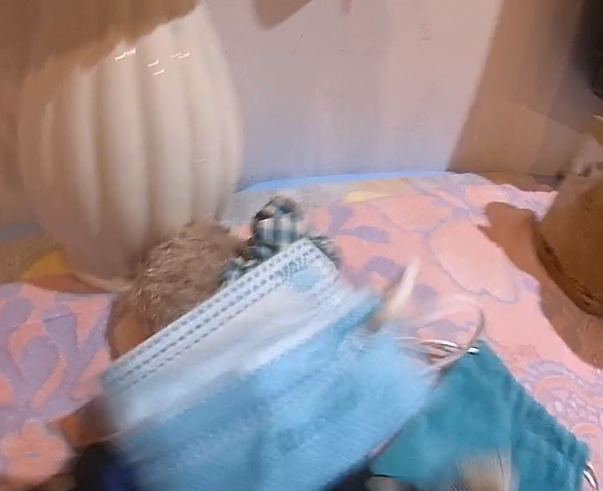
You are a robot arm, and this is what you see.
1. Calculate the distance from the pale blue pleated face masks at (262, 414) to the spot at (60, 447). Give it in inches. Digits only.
2.8
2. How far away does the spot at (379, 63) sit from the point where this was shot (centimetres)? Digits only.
25.0
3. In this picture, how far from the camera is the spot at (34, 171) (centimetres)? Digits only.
11.0
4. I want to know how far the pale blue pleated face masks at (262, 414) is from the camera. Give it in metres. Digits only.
0.084
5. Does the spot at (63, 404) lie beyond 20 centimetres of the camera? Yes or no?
No
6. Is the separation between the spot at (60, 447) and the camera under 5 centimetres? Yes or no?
No
